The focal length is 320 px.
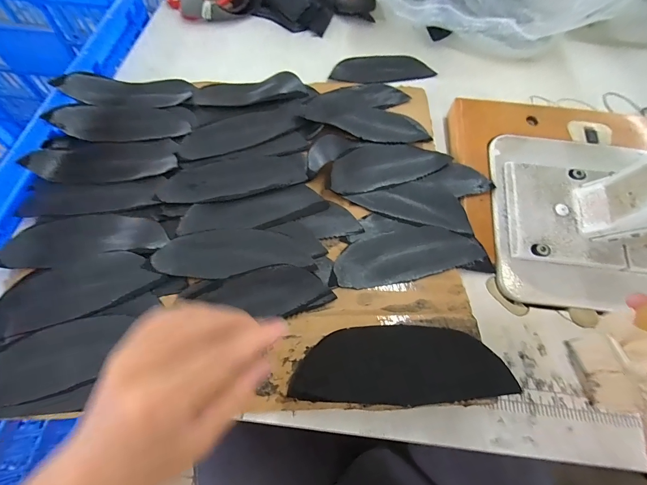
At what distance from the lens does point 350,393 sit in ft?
0.681

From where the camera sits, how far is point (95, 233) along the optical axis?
28.1 centimetres

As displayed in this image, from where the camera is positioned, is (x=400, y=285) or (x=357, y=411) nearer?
(x=357, y=411)

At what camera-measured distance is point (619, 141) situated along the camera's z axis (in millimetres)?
345

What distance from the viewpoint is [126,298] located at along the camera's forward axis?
0.262 meters

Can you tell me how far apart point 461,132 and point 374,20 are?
0.796 feet

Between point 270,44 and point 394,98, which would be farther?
point 270,44

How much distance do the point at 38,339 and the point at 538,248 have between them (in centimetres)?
42.5

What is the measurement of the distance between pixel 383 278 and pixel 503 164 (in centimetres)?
17.7

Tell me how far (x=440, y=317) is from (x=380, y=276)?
6.1cm

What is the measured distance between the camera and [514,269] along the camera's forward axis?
0.293 m

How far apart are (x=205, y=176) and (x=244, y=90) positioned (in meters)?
0.131

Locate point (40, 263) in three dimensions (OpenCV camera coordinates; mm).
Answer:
(-241, 18, 268)

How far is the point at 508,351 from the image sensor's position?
0.263 metres

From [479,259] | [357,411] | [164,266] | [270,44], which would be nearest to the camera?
[357,411]

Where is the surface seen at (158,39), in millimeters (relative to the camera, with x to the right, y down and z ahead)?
(-223, -274, 426)

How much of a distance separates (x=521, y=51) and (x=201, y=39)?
1.407 ft

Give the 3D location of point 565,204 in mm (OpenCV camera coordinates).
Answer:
(232, -36, 303)

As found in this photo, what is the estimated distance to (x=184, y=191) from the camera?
30.2 cm

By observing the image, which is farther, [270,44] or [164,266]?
[270,44]

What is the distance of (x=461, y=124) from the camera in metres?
0.357

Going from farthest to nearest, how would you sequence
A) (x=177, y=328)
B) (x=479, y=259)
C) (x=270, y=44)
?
(x=270, y=44) → (x=479, y=259) → (x=177, y=328)

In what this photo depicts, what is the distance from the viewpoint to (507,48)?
0.422 meters
